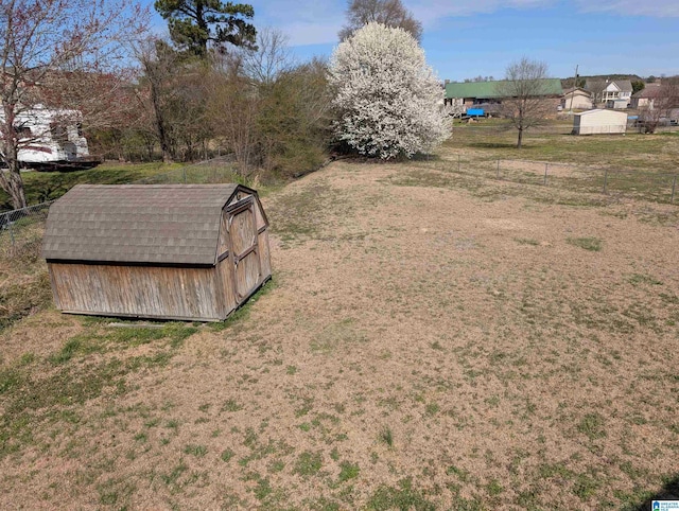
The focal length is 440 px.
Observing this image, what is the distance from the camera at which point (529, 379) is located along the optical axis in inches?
277

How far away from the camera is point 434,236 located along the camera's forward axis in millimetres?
14312

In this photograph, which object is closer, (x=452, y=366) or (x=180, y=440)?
(x=180, y=440)

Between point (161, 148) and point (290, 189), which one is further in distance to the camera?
point (161, 148)

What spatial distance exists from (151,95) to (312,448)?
26.3 metres

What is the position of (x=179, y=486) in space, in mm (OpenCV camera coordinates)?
(-1879, 2716, 5156)

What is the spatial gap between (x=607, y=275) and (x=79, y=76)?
1765cm

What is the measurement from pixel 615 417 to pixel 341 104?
2656cm

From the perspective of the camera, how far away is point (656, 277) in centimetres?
1072

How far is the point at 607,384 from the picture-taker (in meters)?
6.82

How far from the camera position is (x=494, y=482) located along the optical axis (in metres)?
5.13

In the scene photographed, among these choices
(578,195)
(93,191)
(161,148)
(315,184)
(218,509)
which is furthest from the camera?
(161,148)

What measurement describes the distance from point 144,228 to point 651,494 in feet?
29.0

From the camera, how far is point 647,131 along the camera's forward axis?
46.5m

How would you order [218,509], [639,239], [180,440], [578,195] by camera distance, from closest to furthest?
[218,509] < [180,440] < [639,239] < [578,195]

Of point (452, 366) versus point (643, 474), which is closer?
point (643, 474)

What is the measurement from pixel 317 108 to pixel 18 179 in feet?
60.4

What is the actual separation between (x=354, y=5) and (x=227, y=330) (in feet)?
181

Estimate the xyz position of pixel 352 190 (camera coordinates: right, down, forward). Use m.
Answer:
(0.66, -3.24, 21.75)

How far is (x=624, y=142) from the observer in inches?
1538

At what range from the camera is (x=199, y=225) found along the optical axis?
27.7ft

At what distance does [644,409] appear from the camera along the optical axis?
6.23 metres

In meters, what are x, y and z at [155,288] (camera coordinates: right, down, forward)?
(-3.68, 0.67, 8.75)
